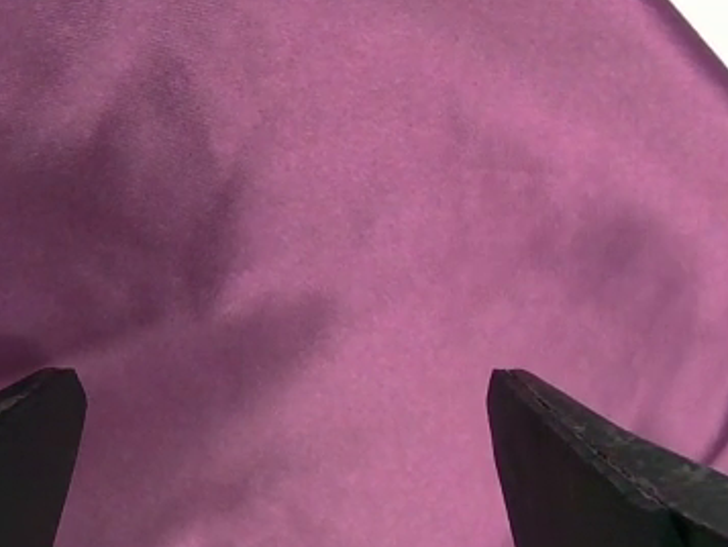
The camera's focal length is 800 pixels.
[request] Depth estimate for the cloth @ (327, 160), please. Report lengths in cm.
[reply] I'd estimate 17.7 centimetres.
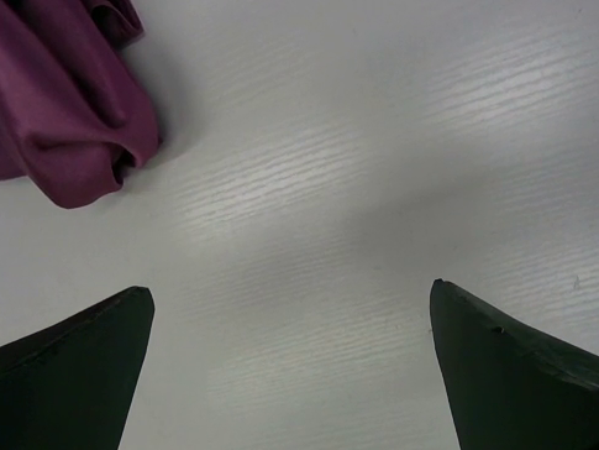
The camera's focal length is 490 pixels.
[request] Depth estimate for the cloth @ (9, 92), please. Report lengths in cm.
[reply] I'd estimate 22.5 centimetres.
